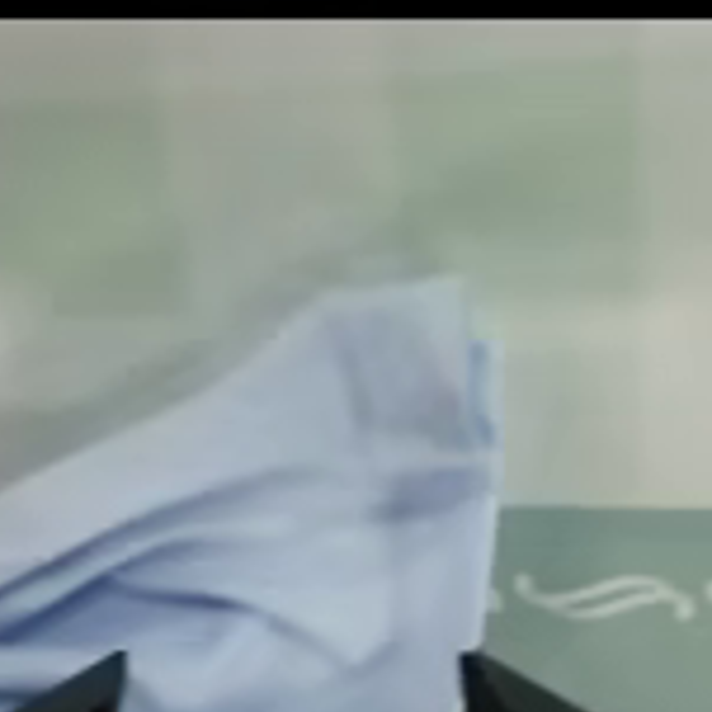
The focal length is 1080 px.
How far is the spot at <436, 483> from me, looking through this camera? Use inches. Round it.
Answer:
Around 7 in.
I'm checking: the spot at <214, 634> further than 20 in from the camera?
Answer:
No.
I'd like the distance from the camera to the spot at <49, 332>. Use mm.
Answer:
Around 201 mm.
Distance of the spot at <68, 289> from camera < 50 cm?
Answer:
Yes.
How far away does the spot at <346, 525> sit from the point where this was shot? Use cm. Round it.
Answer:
Around 19 cm.
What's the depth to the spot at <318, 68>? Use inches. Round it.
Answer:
Around 7 in.
